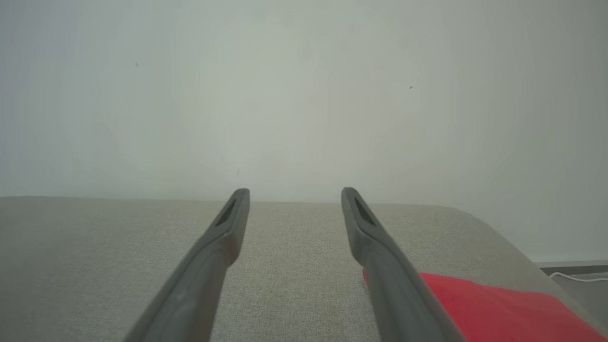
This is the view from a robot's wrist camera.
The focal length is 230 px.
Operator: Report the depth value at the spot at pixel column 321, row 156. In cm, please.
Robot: 51
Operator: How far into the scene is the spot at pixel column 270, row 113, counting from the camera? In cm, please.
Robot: 48
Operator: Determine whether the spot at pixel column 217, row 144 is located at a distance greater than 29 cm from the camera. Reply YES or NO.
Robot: YES
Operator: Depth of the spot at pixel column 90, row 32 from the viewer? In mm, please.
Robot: 428
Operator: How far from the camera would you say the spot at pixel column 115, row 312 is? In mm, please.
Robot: 205
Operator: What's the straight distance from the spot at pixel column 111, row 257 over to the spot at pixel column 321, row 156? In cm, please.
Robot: 39
